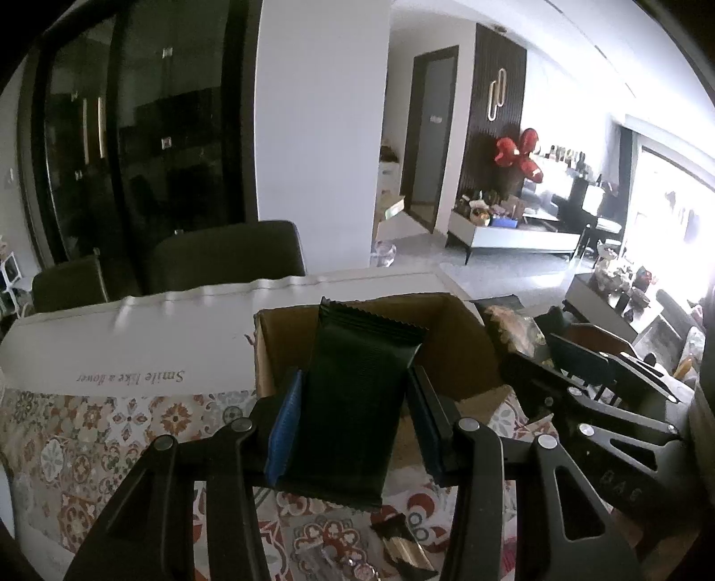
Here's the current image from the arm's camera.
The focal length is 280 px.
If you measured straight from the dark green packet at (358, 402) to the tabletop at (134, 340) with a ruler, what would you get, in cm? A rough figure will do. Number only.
52
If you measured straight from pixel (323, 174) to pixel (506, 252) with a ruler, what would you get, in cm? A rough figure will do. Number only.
197
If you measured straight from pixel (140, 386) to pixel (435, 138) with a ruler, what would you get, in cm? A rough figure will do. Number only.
340
